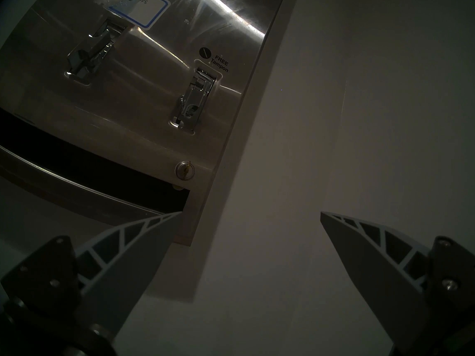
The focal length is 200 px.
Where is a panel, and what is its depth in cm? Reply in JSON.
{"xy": [151, 129], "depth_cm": 21.7}
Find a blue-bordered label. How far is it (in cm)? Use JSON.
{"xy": [140, 8], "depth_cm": 21.3}
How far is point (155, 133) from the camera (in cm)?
21.9
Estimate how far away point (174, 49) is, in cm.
23.4
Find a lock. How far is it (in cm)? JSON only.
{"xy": [185, 170], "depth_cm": 23.2}
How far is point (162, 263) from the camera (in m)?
0.258
